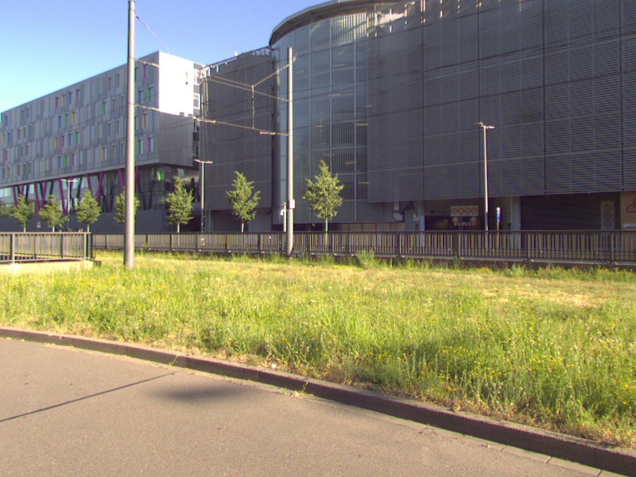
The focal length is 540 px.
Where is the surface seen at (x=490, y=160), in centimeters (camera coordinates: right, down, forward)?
(1499, -662, 4702)

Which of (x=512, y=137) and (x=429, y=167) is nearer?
(x=512, y=137)

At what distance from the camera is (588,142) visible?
1616 inches

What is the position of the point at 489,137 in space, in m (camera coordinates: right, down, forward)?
(14.59, -8.37, 45.87)

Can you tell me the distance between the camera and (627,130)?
3947 centimetres

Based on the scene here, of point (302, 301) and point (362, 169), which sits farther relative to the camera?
point (362, 169)

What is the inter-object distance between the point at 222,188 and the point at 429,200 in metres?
28.5

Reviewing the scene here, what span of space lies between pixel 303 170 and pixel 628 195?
30347mm

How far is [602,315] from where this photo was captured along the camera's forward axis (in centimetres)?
854

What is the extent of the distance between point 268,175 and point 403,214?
17.0 m

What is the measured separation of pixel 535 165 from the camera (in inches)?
1714

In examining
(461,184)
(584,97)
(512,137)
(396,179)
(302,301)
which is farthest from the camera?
(396,179)

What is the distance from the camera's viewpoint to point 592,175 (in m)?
41.1

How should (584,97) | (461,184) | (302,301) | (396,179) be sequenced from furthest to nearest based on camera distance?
(396,179)
(461,184)
(584,97)
(302,301)

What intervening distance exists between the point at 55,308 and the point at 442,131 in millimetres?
44631

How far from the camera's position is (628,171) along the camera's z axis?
39639 mm

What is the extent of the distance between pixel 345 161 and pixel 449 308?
4613 centimetres

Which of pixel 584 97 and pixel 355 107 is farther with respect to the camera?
pixel 355 107

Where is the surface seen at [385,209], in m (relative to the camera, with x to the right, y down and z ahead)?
(6.87, -2.87, 54.49)

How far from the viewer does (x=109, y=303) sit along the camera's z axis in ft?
31.6

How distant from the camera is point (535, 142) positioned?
43.6 metres

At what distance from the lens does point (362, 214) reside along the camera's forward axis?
54686 millimetres

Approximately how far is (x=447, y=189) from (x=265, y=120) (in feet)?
81.1
